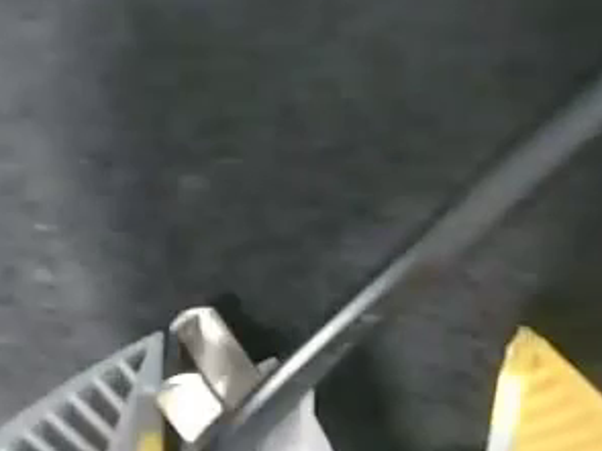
Question: From this vantage point, how far off is the spot at pixel (352, 441)?
A: 5.9cm B: 12.8cm
Answer: B

Question: Which object lies further away from the lens, the spot at pixel (31, 25) or the spot at pixel (594, 252)?
A: the spot at pixel (31, 25) B: the spot at pixel (594, 252)
Answer: B

Question: How far into the scene is the spot at pixel (570, 209), counting from the camera?
A: 10.9cm B: 20.2cm C: 5.8cm D: 37.5cm
Answer: A

Question: Is the spot at pixel (49, 390) located more distant from the camera compared to the spot at pixel (329, 72)?
A: No B: Yes
Answer: B

Question: How far is the spot at pixel (115, 90) from the spot at pixel (31, 25)?
Answer: 1.1cm

Question: distance camera the spot at pixel (115, 90)
A: 4.4cm B: 20.2cm C: 9.5cm
Answer: C

Question: Not the pixel distance, the real one: how far is the spot at pixel (594, 252) from the spot at pixel (49, 390)?
A: 3.1cm B: 10.2cm C: 4.7cm D: 6.9cm
Answer: D

